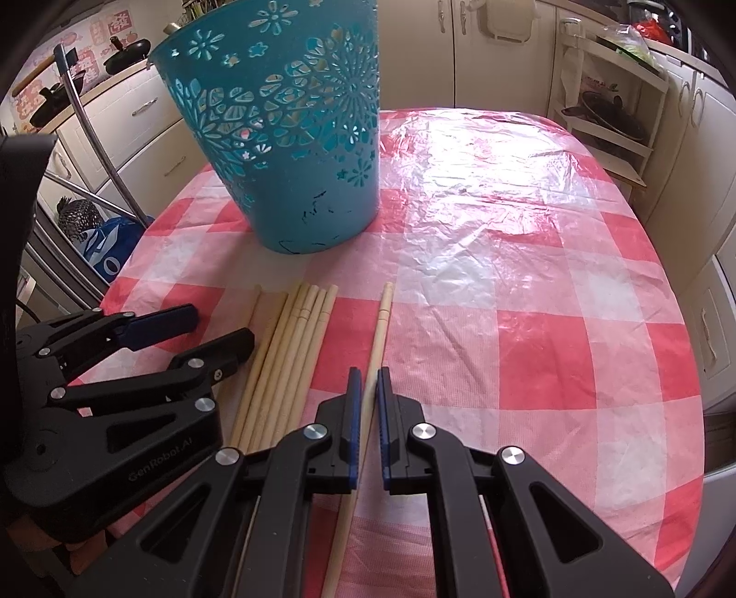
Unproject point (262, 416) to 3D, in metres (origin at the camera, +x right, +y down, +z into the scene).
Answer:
(-0.052, 0.053, 0.125)

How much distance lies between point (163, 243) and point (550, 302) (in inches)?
12.73

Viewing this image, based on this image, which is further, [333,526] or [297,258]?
[297,258]

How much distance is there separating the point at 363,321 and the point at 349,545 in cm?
11.3

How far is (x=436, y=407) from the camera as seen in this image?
12.0 centimetres

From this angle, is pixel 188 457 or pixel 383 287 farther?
pixel 383 287

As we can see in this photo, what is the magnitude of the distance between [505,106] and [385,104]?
484 millimetres

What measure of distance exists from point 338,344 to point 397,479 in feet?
0.283

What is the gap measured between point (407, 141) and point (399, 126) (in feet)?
0.158

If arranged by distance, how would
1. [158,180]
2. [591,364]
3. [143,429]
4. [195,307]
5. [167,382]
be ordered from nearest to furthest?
1. [143,429]
2. [167,382]
3. [591,364]
4. [195,307]
5. [158,180]

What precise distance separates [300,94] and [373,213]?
104mm

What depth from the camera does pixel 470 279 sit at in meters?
0.157

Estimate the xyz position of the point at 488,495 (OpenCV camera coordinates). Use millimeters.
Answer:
(34, 54, 64)

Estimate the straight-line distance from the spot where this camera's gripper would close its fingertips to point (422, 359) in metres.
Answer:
0.028

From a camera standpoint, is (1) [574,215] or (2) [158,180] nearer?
(1) [574,215]

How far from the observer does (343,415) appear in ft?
0.306

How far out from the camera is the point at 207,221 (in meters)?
0.226

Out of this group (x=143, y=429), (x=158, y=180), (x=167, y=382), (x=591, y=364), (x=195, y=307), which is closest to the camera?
(x=143, y=429)

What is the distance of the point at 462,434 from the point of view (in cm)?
11.1

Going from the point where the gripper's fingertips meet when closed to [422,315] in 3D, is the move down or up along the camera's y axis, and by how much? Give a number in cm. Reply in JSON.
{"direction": "up", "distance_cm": 3.2}

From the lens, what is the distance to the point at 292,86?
3.59 inches

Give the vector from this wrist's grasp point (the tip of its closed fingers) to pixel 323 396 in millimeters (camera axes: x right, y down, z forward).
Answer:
(-23, 6, 1)

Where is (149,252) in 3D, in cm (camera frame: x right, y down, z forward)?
(-22.2, -5.6, 21.7)

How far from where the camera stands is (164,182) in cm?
89.5

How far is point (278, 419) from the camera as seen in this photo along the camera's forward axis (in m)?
0.123

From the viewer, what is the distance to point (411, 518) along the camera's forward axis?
9.3 centimetres

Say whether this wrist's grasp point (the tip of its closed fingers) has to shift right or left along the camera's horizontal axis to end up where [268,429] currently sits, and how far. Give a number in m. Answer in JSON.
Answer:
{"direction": "left", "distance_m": 0.050}
